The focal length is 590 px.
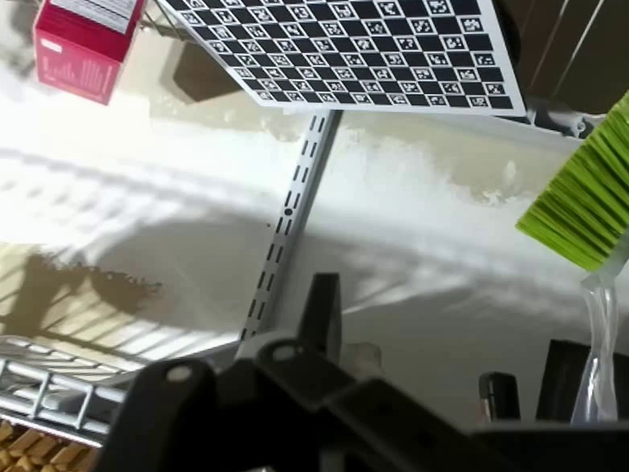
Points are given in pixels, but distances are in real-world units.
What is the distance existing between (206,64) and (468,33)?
0.420 m

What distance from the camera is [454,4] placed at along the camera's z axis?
0.404 meters

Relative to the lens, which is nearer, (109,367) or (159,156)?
(109,367)

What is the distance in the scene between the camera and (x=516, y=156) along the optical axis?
0.663 meters

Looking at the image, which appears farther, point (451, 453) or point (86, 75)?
point (86, 75)

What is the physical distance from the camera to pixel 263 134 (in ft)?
2.366

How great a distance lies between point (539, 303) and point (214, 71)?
1.579 feet

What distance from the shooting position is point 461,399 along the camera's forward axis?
610 millimetres

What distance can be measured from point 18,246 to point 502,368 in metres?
0.569

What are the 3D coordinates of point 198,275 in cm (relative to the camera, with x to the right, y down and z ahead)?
(-12.9, 4.5, 68.8)

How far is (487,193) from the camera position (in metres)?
0.660

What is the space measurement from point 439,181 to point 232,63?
262 millimetres

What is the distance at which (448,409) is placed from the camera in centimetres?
61.1

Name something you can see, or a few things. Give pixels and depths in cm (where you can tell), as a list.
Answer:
- brush [615,177]
- slotted post [290,209]: 68.6 cm

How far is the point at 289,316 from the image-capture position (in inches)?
26.16

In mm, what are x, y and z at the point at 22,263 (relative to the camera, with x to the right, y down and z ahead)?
(-332, 31, 728)

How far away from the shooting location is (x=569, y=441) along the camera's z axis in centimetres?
8.9

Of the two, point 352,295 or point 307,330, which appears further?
point 352,295
